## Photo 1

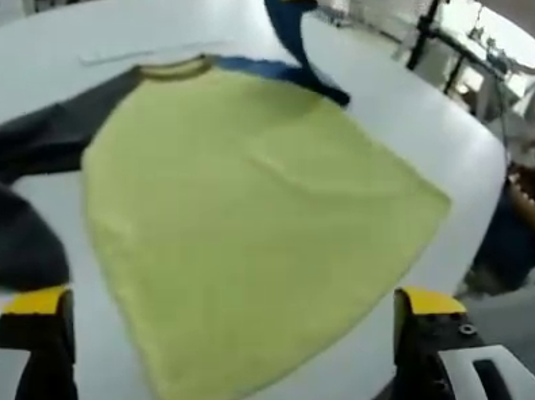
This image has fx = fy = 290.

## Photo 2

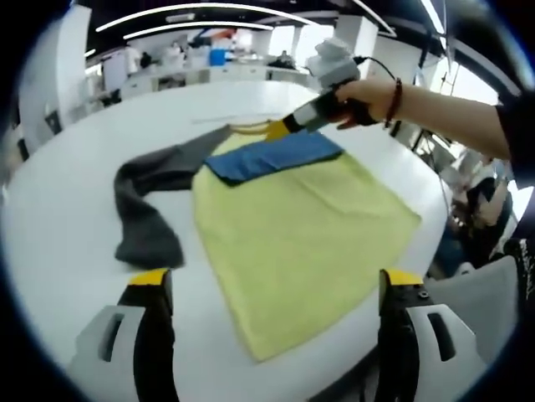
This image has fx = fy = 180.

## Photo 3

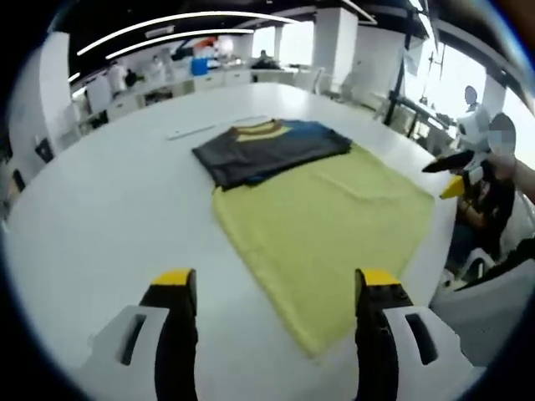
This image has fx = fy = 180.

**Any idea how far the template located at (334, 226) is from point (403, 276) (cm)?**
11.6

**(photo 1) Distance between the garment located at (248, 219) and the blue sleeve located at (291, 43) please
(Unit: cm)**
23.9

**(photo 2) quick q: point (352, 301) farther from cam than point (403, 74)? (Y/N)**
N.

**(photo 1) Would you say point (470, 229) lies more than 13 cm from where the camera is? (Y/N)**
Y.

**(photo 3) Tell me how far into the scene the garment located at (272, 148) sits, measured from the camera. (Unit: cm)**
33.5

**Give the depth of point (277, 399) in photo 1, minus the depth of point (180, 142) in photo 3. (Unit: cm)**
-20.0

